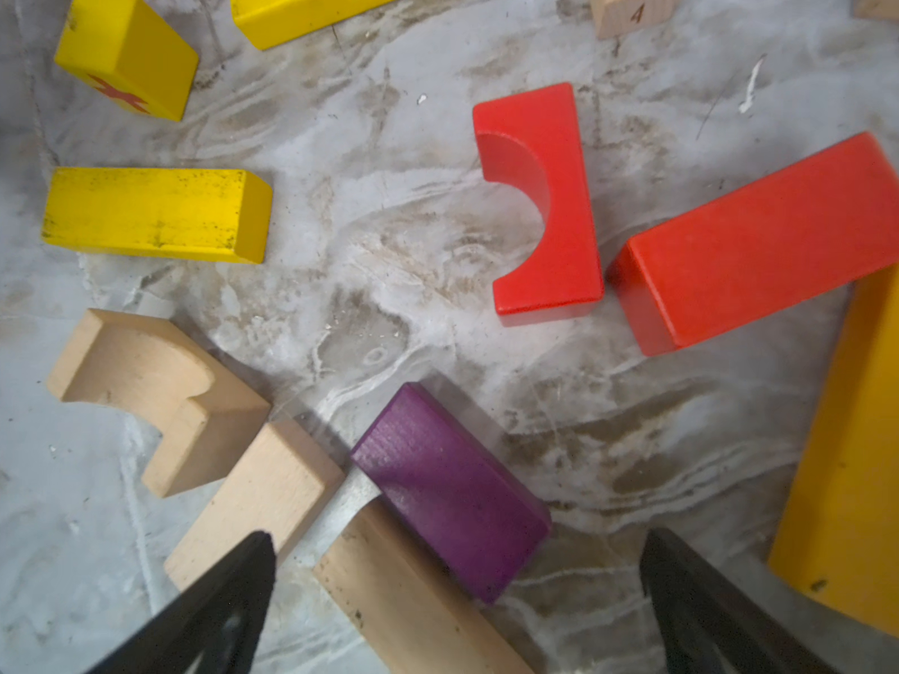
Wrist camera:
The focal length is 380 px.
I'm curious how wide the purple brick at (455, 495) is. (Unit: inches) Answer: 1.2
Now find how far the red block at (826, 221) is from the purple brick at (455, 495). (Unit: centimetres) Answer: 11.3
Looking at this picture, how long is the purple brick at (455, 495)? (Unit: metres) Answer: 0.058
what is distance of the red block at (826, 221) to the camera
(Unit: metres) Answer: 0.088
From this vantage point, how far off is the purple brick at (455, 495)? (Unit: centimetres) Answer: 11.2
